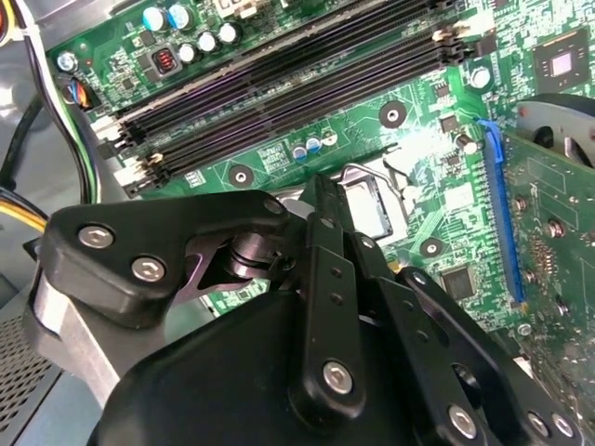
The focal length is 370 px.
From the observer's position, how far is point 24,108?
172 millimetres

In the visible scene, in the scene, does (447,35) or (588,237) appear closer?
(588,237)

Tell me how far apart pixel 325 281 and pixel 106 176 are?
14.5 cm

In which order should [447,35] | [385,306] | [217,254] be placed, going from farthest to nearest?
1. [447,35]
2. [217,254]
3. [385,306]

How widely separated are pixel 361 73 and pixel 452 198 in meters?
0.08

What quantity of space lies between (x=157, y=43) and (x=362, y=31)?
8.3 cm

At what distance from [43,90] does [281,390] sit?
157mm

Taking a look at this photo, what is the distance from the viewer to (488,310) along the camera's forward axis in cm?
21.6

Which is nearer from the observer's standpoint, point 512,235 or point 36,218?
point 36,218

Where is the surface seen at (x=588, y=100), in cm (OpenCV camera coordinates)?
(9.3, -3.8, 11.6)

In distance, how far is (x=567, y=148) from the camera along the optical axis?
0.394ft

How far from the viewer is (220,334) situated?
6.9cm

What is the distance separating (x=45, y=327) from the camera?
7.7 centimetres

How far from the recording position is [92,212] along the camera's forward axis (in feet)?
0.26

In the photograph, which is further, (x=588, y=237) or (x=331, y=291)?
(x=588, y=237)

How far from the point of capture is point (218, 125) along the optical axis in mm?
161

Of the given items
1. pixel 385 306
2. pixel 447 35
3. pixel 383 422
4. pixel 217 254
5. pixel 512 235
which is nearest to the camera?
pixel 383 422

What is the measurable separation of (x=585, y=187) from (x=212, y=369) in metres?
0.12

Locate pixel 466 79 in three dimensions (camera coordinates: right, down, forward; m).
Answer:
(0.073, -0.061, 0.157)

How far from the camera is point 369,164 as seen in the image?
0.17 meters

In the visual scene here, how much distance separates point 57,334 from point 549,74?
19.8 centimetres

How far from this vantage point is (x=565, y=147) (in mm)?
120

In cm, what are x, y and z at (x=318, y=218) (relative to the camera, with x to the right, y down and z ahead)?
(0.7, -0.1, 12.3)
